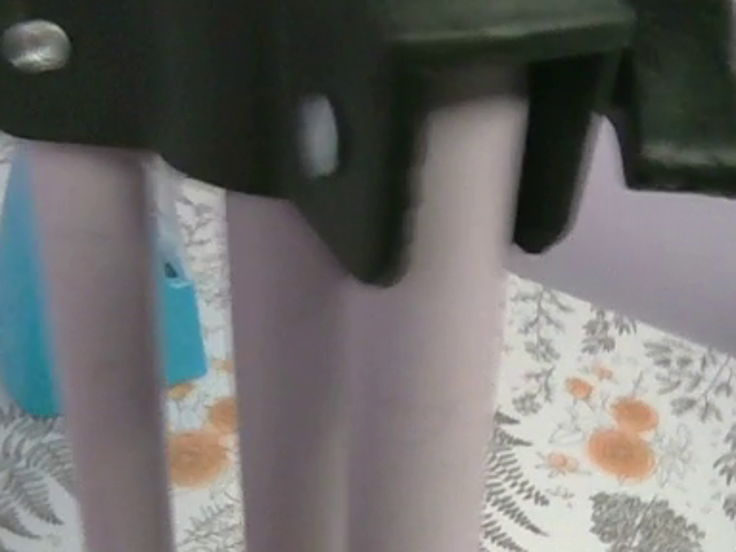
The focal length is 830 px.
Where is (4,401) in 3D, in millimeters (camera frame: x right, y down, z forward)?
(-202, 70, 460)

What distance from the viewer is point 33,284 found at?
1.390ft

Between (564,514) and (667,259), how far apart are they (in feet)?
0.918

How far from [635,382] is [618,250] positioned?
147mm

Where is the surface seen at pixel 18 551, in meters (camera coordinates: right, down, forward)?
(-0.163, 0.128, 0.382)

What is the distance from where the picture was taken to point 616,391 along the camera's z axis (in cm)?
54.1

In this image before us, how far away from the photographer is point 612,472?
0.477 m

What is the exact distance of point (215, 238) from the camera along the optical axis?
2.062 ft

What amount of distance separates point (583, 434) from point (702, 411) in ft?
0.307

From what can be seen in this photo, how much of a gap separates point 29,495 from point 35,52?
1.247 feet

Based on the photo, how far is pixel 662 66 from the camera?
0.074 m

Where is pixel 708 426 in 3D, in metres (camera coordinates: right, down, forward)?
(0.217, 0.096, 0.524)

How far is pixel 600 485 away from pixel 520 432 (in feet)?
0.184

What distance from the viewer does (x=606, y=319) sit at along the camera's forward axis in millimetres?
608

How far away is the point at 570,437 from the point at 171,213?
1.137 ft

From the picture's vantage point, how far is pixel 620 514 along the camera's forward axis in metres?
0.451

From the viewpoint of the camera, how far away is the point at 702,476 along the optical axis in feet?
1.591

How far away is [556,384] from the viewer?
538mm
